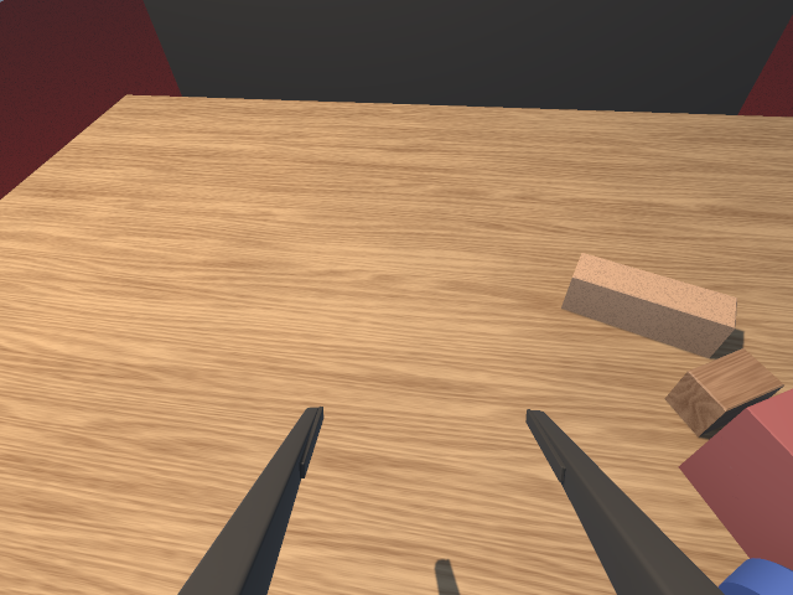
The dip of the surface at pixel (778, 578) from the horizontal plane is 39°.
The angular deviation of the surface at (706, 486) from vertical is 0°.
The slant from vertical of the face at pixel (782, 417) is 90°.
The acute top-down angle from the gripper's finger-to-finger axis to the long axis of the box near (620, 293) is 28°.
